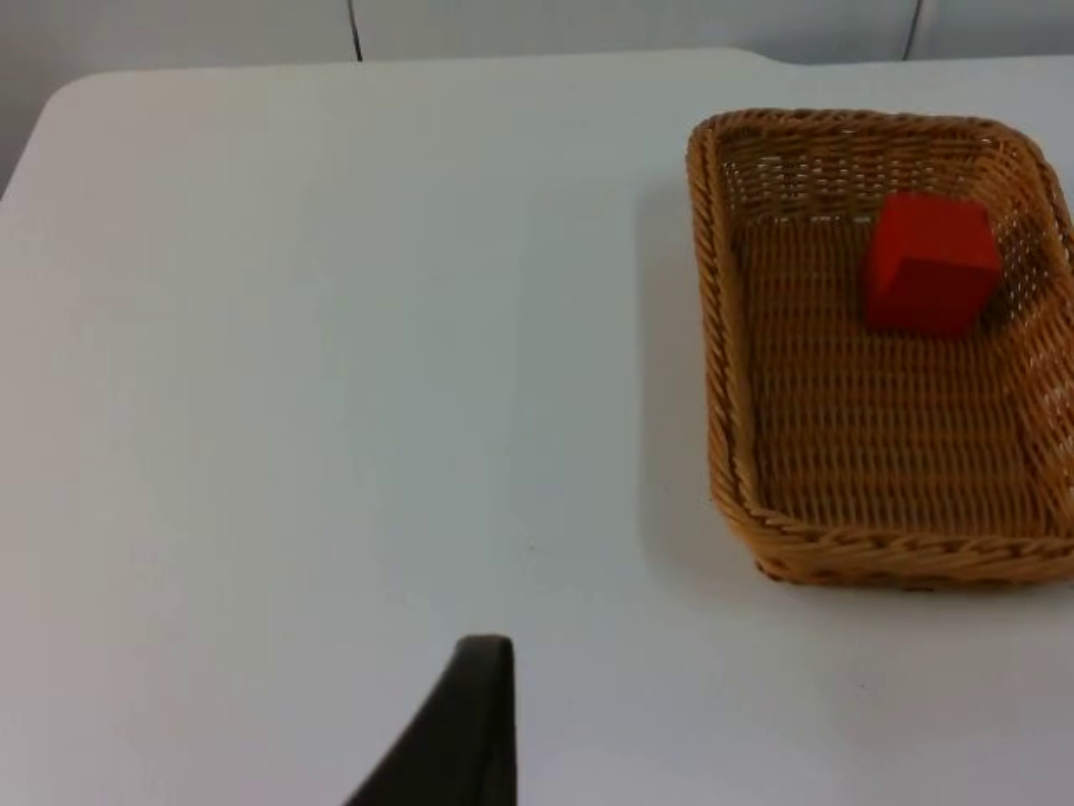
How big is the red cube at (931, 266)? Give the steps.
Physical span ≈ 7.0 cm
Edges: (923, 335), (941, 196)
Span in the image = √((941 - 923)² + (335 - 196)²) = 140 px
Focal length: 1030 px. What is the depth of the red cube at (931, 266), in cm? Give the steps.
Depth = focal length × physical span / span in the image = 1030 × 7.0 / 140 = 51.5 cm
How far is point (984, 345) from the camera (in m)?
0.540
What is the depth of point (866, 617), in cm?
44.6
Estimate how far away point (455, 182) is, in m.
0.647
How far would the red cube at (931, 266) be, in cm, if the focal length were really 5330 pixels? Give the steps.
Depth = focal length × physical span / span in the image = 5330 × 7.0 / 140 = 266.5 cm
